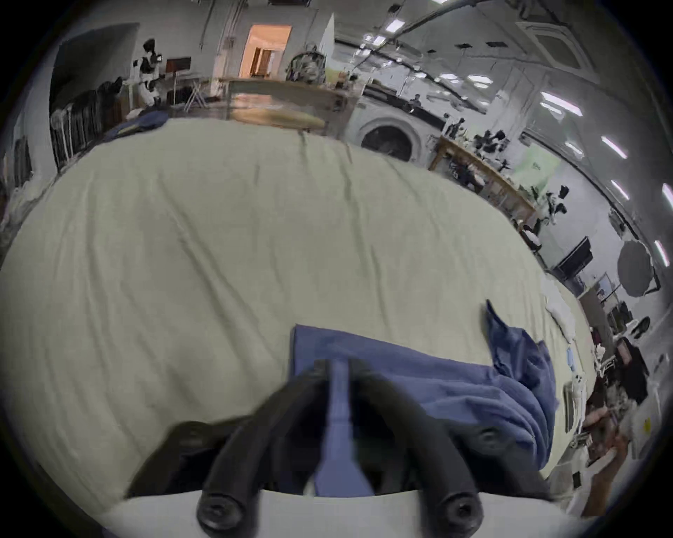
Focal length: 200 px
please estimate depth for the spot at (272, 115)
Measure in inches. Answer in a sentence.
The spot at (272, 115) has a depth from the camera of 45.5 inches.
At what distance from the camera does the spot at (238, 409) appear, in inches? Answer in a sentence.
From where the picture was taken, the spot at (238, 409) is about 5.0 inches away.
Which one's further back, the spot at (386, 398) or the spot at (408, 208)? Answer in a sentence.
Between the spot at (386, 398) and the spot at (408, 208), the object deeper in the scene is the spot at (408, 208).
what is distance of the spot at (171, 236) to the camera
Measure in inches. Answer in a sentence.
From where the picture was taken, the spot at (171, 236) is about 7.7 inches away.
